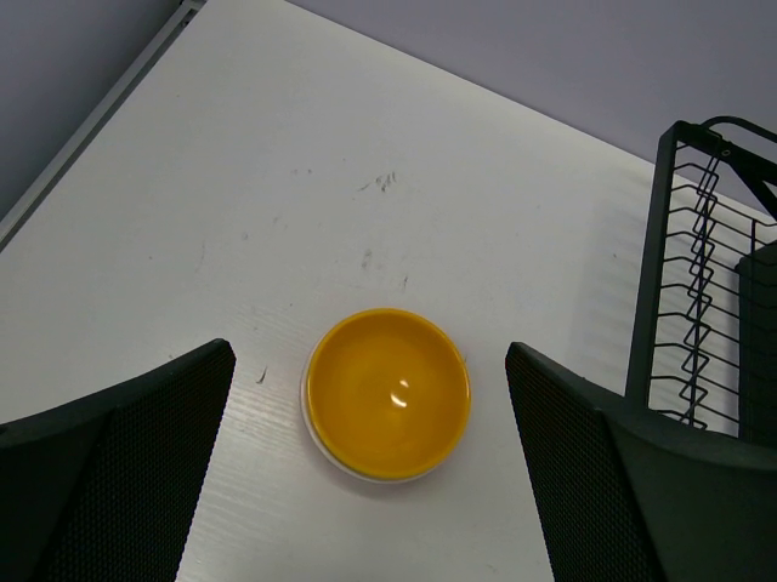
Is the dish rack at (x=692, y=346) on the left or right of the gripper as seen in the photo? Right.
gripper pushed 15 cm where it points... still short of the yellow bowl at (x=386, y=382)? No.
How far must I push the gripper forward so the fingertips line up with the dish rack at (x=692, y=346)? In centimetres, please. 17.0 cm.
